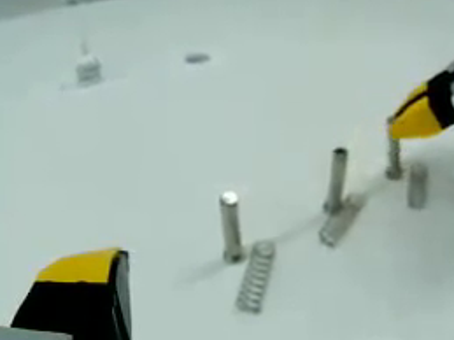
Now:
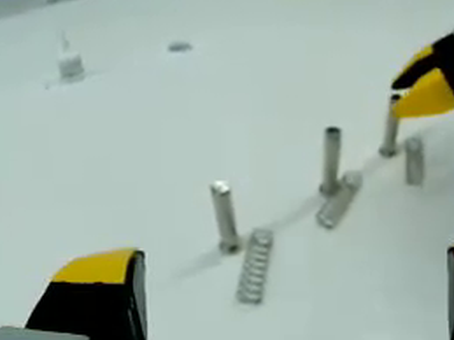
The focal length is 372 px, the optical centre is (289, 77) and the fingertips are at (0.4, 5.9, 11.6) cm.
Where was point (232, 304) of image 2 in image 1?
[232, 311]
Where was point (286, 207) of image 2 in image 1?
[289, 222]
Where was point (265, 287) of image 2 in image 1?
[265, 297]
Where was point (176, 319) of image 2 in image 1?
[176, 323]
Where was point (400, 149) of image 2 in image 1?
[404, 173]
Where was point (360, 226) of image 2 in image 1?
[361, 245]
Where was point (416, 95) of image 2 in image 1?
[405, 121]
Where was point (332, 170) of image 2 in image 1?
[337, 190]
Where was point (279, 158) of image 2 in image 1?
[286, 174]
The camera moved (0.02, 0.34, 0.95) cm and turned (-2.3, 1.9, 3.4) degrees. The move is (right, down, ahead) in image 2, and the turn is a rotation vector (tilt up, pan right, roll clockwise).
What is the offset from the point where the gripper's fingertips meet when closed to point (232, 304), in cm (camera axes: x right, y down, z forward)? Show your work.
In image 1: (232, 311)
Lens distortion: too large to triangulate
Depth by eye ≈ 19.4 cm
Right of the camera ≈ -3.5 cm
Down from the camera ≈ 13.8 cm
From the fingertips = (right, down, depth) - fingertips = (-3.5, 13.8, 19.4) - (0.4, 5.9, 11.6) = (-3.9, 7.9, 7.8) cm
If I closed now, would that point be between the fingertips? no
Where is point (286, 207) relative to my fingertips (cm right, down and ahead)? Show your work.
In image 1: (289, 222)
Lens distortion: small
Without the rotation = (289, 222) rotated by (2.3, -1.9, -3.4) degrees = (285, 205)
Disparity in y = 205 - 207 = -2 px, too small to triangulate
Depth by eye ≈ 26.8 cm
Right of the camera ≈ -0.3 cm
Down from the camera ≈ 9.8 cm
From the fingertips = (right, down, depth) - fingertips = (-0.3, 9.8, 26.8) - (0.4, 5.9, 11.6) = (-0.7, 3.9, 15.2) cm
If I closed now, would that point be between the fingertips? no
